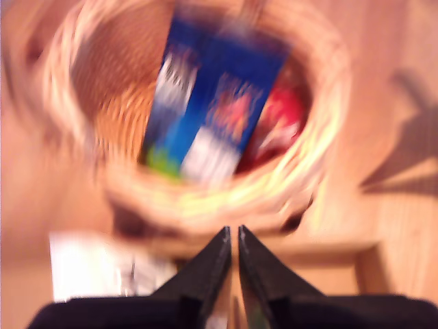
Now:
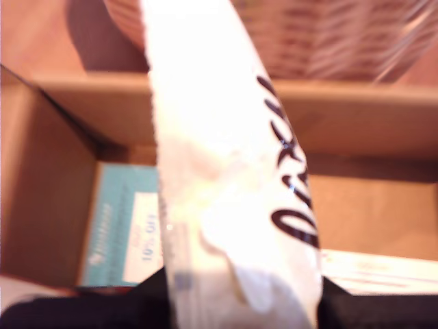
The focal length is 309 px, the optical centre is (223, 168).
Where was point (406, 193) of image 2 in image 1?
[333, 273]
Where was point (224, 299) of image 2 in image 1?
out of view
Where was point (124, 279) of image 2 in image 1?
out of view
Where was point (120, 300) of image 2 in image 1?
on the gripper
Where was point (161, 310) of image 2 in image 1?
on the gripper
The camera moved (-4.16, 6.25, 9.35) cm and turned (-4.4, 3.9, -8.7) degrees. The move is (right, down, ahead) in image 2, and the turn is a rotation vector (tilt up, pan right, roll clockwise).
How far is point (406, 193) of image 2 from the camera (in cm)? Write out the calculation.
In image 1: (333, 273)
Lens distortion: small
With the camera's turn undone = (333, 273) rotated by (4.4, -3.9, 8.7) degrees = (293, 259)
Disparity in x = 293 − 406 = -113 px
Pixels from centre = 293 − 223 = 70 px
Depth = (focal length × move right − pixels from centre × move ahead) ÷ disparity = (309 × (-4.16) − 70 × 9.35) ÷ (-113) = (-1285.44 − 654.5) ÷ (-113) = -1939.94 ÷ (-113) = 17.2 cm
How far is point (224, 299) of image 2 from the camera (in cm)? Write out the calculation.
In image 1: out of view, so can't triangulate
Depth ≈ 5.5 cm
